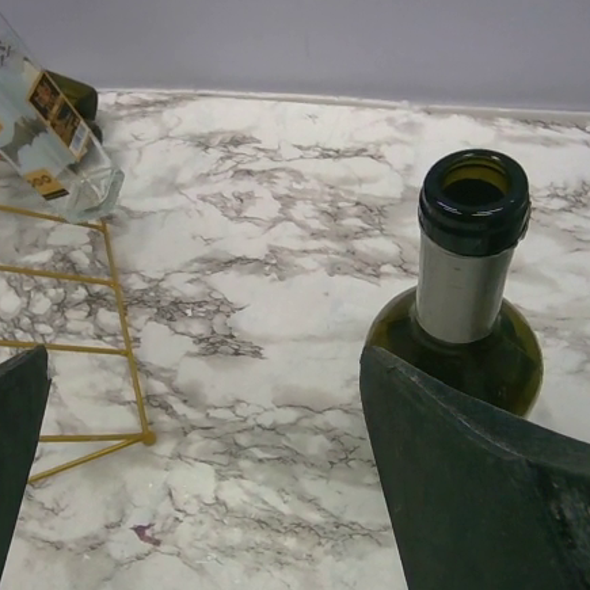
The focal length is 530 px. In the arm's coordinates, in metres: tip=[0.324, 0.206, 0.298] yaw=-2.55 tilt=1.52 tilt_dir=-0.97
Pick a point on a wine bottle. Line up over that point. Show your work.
Wine bottle: at (452, 326)
Where the gripper would land: (325, 557)
Gap right in the image ≈ 0.077 m
Gap up in the image ≈ 0.028 m
Image right, in the arm's axes = (cos(yaw), sin(yaw)) = (cos(-2.55), sin(-2.55)) = (-0.830, -0.558)
Image up, in the arm's axes = (-sin(yaw), cos(yaw)) = (0.558, -0.830)
Move = gap right × image right + gap up × image up = 0.077 × (-0.830, -0.558) + 0.028 × (0.558, -0.830) = (-0.048, -0.066) m
Goal = tip + move = (0.324, 0.206) + (-0.048, -0.066) = (0.276, 0.140) m
Length of the move = √((-0.048)² + (-0.066)²) = 0.082 m
Already lined up (within 0.02 m)? 0.082 ≥ 0.02, so no
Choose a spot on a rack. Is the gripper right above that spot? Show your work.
Rack: at (120, 441)
Where the gripper would land: (325, 557)
Gap right in the image ≈ -0.164 m
Gap up in the image ≈ 0.100 m
Image right, in the arm's axes = (cos(yaw), sin(yaw)) = (cos(-2.55), sin(-2.55)) = (-0.830, -0.558)
Image up, in the arm's axes = (-sin(yaw), cos(yaw)) = (0.558, -0.830)
Move = gap right × image right + gap up × image up = -0.164 × (-0.830, -0.558) + 0.100 × (0.558, -0.830) = (0.192, 0.009) m
Goal = tip + move = (0.324, 0.206) + (0.192, 0.009) = (0.516, 0.215) m
Length of the move = √(0.192² + 0.009²) = 0.192 m
Lined up (within 0.02 m)? 0.192 ≥ 0.02, so no
